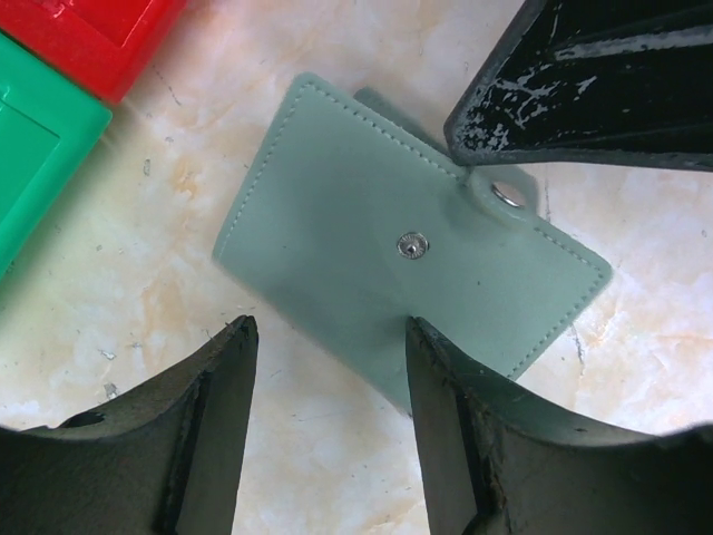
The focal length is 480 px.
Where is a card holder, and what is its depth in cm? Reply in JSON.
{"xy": [355, 201], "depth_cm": 15.3}
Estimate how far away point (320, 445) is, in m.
0.177
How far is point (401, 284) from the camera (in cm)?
15.4
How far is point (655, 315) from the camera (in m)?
0.171
